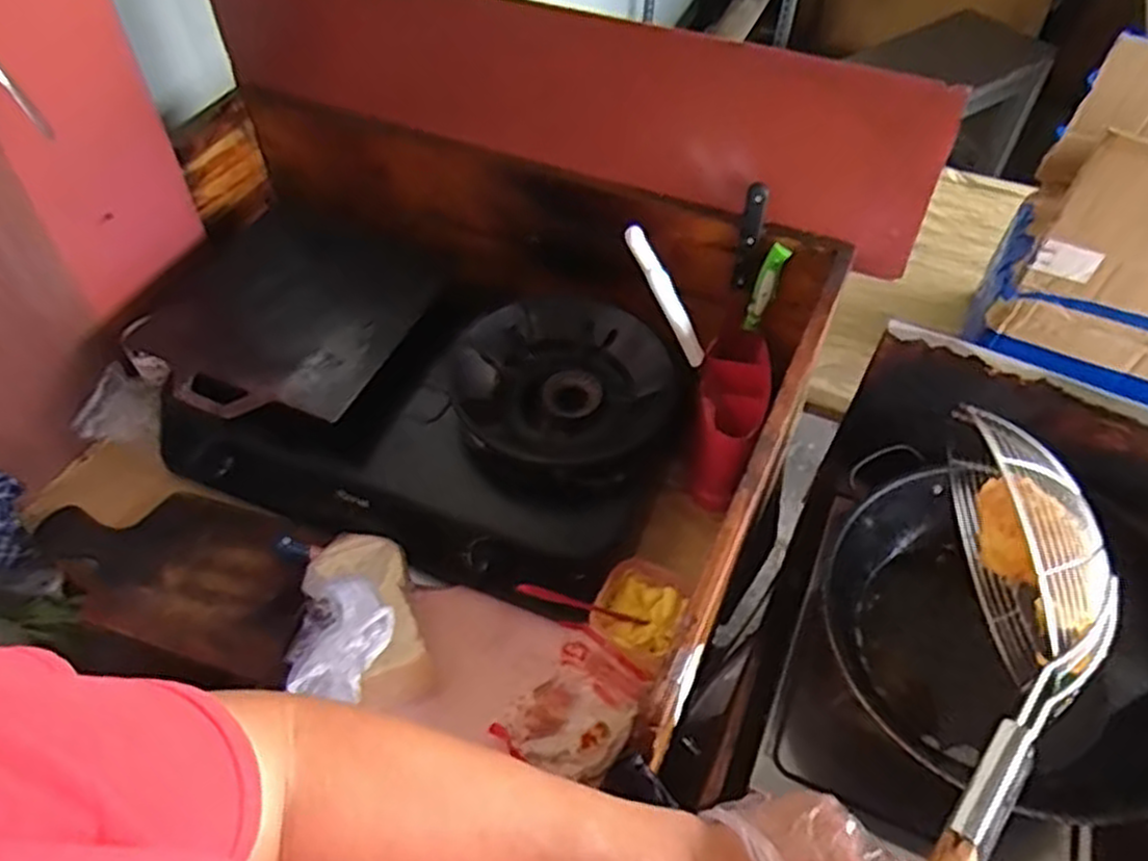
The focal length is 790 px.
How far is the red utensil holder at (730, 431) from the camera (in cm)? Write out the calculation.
Opposite edges: (741, 329), (723, 511)
Physical size ≈ 20.9 cm
Size in pixels = √((741 − 723)² + (511 − 329)²) = 183 px
Distance from the camera = focal length × physical size / size in pixels = 790 × 20.9 / 183 = 90.2 cm
